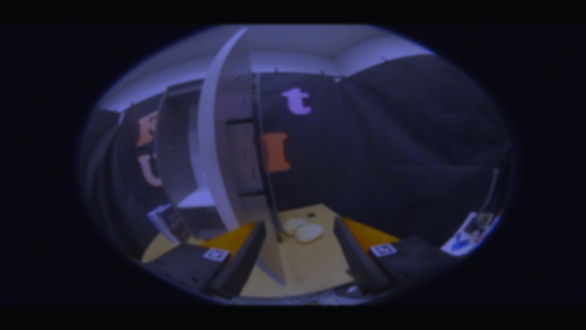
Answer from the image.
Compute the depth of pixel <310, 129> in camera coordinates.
approximately 106.0 centimetres
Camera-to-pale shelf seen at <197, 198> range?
approximately 58.6 centimetres
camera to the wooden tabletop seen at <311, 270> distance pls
approximately 46.2 centimetres
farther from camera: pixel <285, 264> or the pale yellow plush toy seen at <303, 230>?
the pale yellow plush toy seen at <303, 230>
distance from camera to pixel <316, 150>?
approximately 108.7 centimetres
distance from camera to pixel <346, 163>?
approximately 113.8 centimetres
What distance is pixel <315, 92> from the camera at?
approximately 104.3 centimetres
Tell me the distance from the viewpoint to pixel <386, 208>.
approximately 96.4 centimetres
